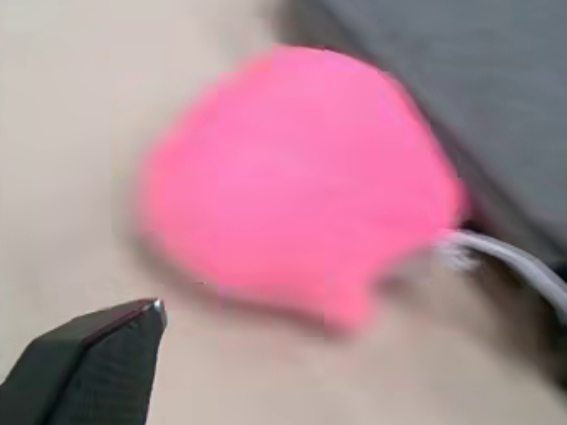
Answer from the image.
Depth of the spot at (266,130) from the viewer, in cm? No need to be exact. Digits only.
19
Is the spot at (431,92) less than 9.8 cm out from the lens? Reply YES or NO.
NO
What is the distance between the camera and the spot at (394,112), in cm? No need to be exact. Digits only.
20
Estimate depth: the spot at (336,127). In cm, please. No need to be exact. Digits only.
20
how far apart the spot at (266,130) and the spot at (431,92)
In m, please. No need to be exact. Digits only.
0.07
